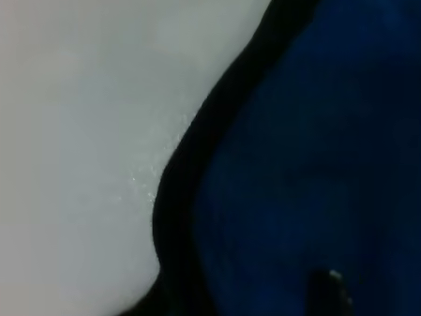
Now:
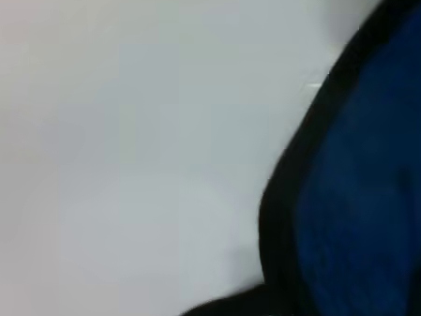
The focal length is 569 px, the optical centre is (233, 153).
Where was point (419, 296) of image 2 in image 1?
on the gripper
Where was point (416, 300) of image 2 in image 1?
on the gripper
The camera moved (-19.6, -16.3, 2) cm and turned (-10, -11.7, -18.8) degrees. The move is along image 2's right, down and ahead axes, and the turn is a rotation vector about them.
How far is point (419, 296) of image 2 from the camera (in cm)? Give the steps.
In image 1: it moves with the camera, so can't triangulate
Depth by eye: about 11.5 cm
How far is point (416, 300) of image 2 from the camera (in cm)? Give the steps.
In image 1: it moves with the camera, so can't triangulate
Depth by eye: about 11.5 cm
